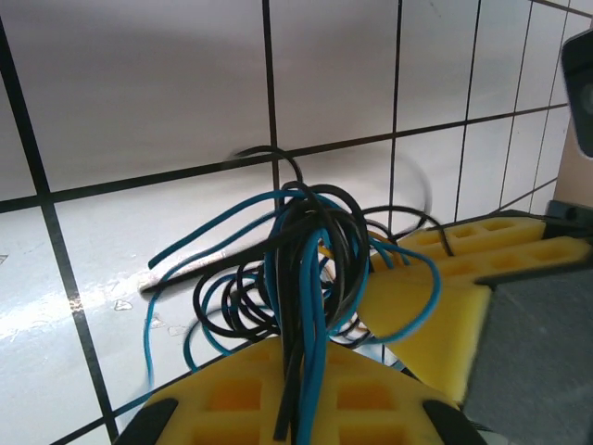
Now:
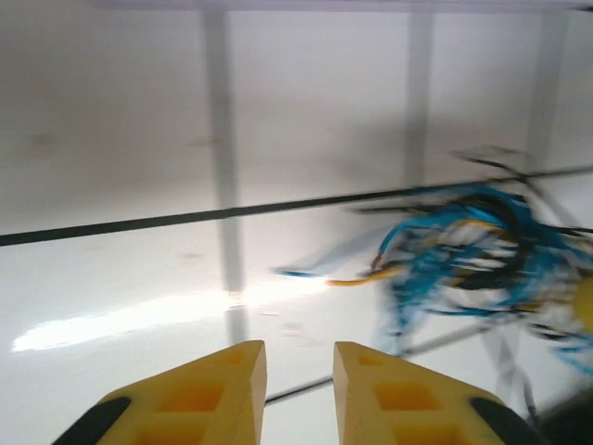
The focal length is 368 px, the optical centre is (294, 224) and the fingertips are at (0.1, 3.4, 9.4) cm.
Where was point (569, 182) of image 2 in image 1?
[421, 142]
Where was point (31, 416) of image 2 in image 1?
out of view
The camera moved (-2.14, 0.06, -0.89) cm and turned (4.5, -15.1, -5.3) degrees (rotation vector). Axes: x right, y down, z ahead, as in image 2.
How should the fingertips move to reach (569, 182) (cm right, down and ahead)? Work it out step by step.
In image 1: (421, 142)
Lens distortion: small, but there's too little parallax to triangulate reliably
Depth ≈ 24.9 cm
Right of the camera ≈ 18.9 cm
Down from the camera ≈ -2.9 cm
From the fingertips = (right, down, depth) - fingertips = (18.9, -2.9, 24.9) - (0.1, 3.4, 9.4) = (18.8, -6.3, 15.5) cm
Would the fingertips close on that exact spot? no
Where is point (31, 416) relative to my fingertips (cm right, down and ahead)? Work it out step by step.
In image 1: out of view, so can't triangulate
Depth ≈ 14.1 cm
Right of the camera ≈ -10.2 cm
Down from the camera ≈ 7.5 cm
From the fingertips = (right, down, depth) - fingertips = (-10.2, 7.5, 14.1) - (0.1, 3.4, 9.4) = (-10.3, 4.1, 4.7) cm
Would the fingertips close on that exact spot? no
